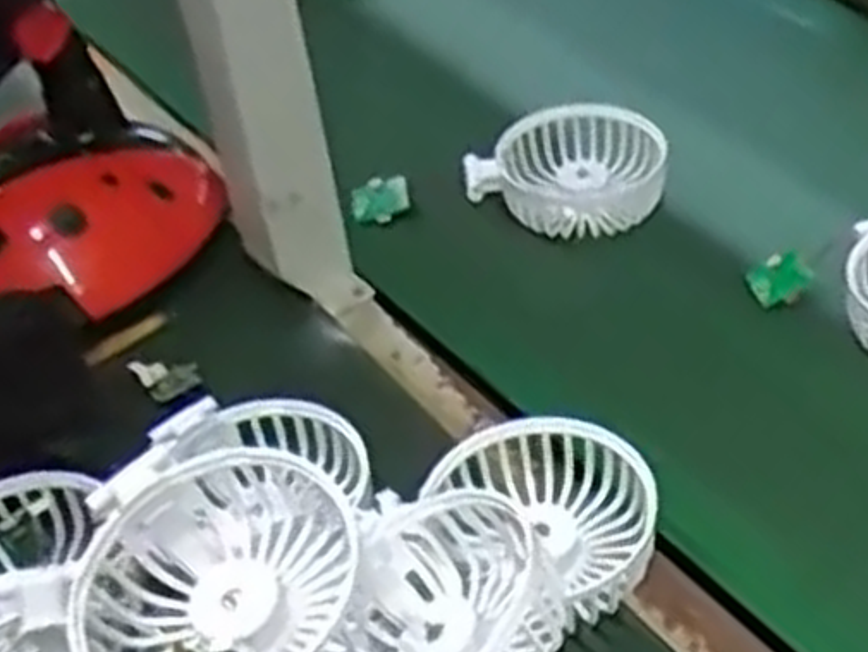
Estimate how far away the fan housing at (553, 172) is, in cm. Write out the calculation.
Edges: (462, 170), (668, 170)
True span ~ 11.0 cm
Span in pixels = 668 - 462 = 206 px
Focal length ~ 1280 px
Depth = focal length * true span / span in pixels = 1280 * 11.0 / 206 = 68.3 cm
